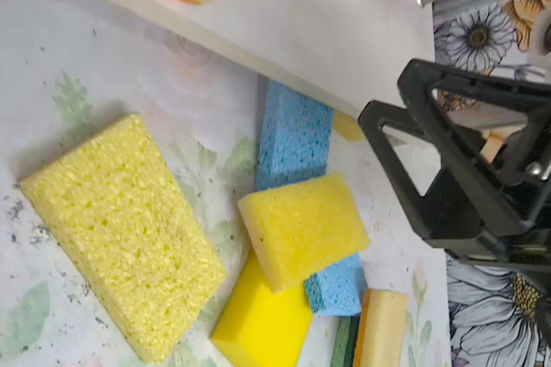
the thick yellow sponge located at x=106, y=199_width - 75 millimetres
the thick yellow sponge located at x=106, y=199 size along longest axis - 119 millimetres
